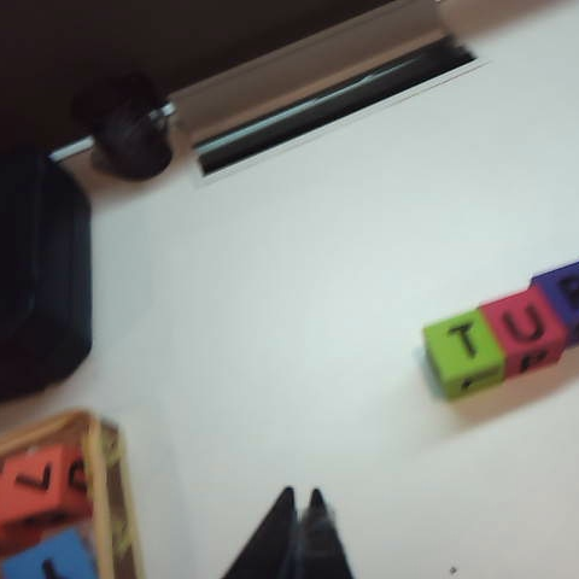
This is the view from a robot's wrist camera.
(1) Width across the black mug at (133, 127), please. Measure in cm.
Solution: 9.7 cm
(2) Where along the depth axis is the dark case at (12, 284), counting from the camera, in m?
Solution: 0.498 m
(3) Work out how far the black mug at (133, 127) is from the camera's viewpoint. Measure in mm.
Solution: 639 mm
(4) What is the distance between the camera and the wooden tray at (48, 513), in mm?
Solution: 422 mm
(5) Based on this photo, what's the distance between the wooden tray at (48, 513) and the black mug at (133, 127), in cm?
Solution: 42.2 cm
